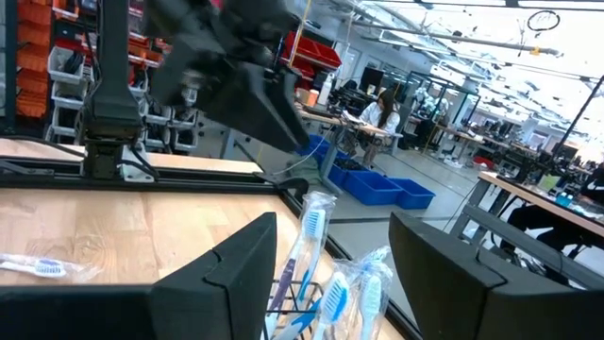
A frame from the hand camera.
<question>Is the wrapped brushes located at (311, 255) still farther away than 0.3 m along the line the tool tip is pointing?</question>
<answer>No</answer>
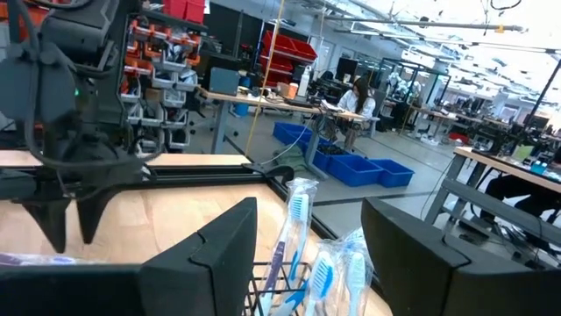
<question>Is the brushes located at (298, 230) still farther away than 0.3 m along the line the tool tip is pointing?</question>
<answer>No</answer>
